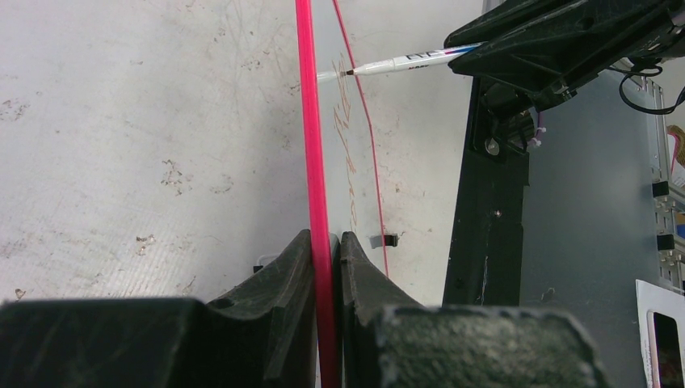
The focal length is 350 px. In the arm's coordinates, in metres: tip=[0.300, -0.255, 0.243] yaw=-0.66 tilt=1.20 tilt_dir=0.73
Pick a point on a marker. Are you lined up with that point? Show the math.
Marker: at (422, 60)
Spot straight below the gripper: (241, 270)
Error right in the picture ≈ 0.082 m
Error up in the picture ≈ 0.137 m
Picture right, in the arm's axes = (cos(yaw), sin(yaw)) = (cos(-0.66), sin(-0.66)) = (0.790, -0.613)
Picture up, in the arm's axes = (-sin(yaw), cos(yaw)) = (0.613, 0.790)
Move = error right × picture right + error up × picture up = 0.082 × (0.790, -0.613) + 0.137 × (0.613, 0.790) = (0.149, 0.058) m
Goal = tip + move = (0.300, -0.255) + (0.149, 0.058) = (0.449, -0.197) m
Distance to move = √(0.149² + 0.058²) = 0.160 m
Lined up (within 0.02 m)? 0.160 ≥ 0.02, so no
